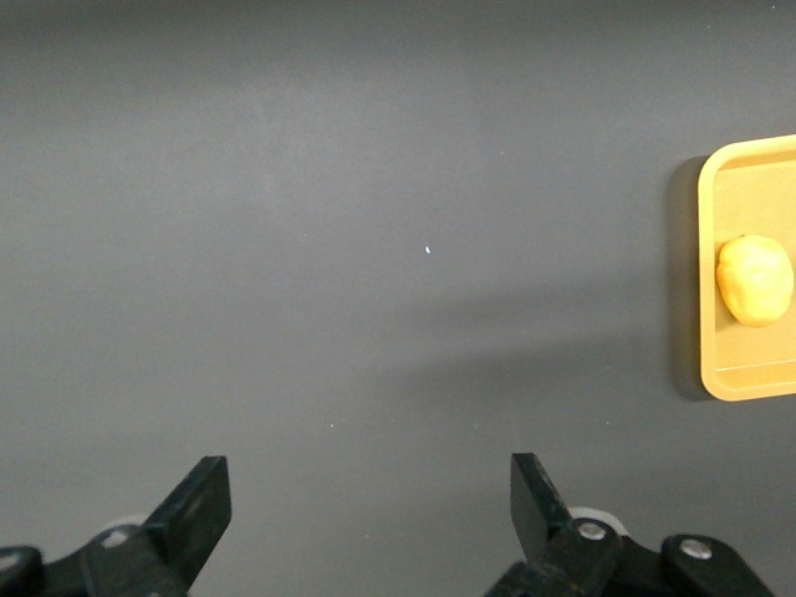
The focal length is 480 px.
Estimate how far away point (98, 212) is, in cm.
48.5
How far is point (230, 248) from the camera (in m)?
0.495
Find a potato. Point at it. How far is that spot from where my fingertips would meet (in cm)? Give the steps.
Where the fingertips would meet: at (371, 486), depth ≈ 16.4 cm
Potato: at (755, 279), depth ≈ 46.1 cm
Forward = object depth - fingertip depth = 46.1 - 16.4 = 29.7 cm
Right of the fingertips ≈ 35.1 cm
Down from the fingertips ≈ -8.6 cm
Straight-line distance = √(forward² + right² + down²) = √(29.7² + 35.1² + (-8.6)²) = 46.8 cm
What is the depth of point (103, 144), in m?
0.473
